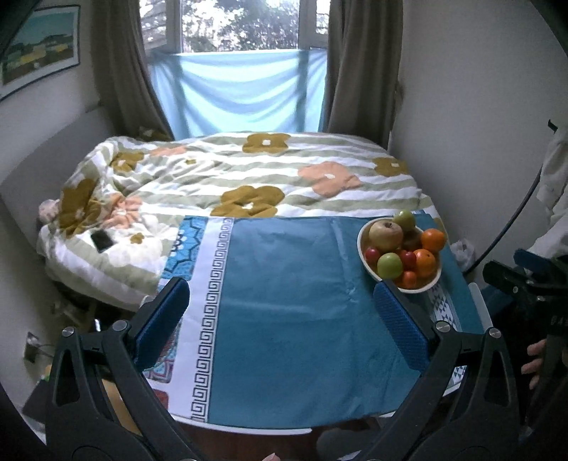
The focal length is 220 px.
<question>From this vantage point, how far off is the spot at pixel [463, 246] (inches)?</question>
<answer>About 29.5 inches.</answer>
<question>How far away does the spot at pixel [123, 141] sit from the point where this was shot (inches)?</question>
<answer>About 43.6 inches.</answer>
<question>How far does the spot at pixel [463, 246] sit from the spot at pixel [239, 190] (inches)?</question>
<answer>About 41.4 inches.</answer>
<question>Estimate how far from the lens the spot at pixel [178, 274] is. I need it in inches.</question>
<answer>About 14.8 inches.</answer>
<question>Find the distance between the spot at pixel [423, 262] and the camera. I need it in inches.</question>
<answer>About 13.7 inches.</answer>
<question>Is the spot at pixel [239, 190] further back in the scene than the spot at pixel [114, 114]? True or false?</question>
<answer>False.</answer>
<question>Is distance camera to the spot at pixel [386, 76] smaller than 30 inches? True or false?</question>
<answer>False.</answer>
